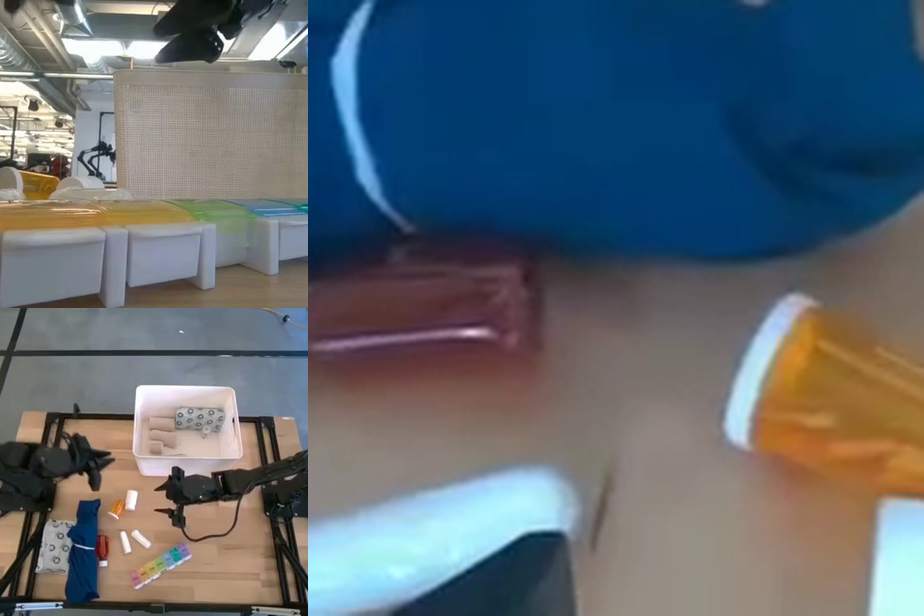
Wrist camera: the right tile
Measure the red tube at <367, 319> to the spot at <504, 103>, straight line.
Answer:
75 millimeters.
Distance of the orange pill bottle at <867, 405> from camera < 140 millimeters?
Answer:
No.
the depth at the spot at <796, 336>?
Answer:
314 millimeters.
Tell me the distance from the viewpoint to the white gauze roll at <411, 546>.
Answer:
305 millimeters.
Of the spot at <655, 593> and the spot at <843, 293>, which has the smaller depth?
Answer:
The spot at <655, 593>.
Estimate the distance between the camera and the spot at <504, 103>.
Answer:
341 millimeters.
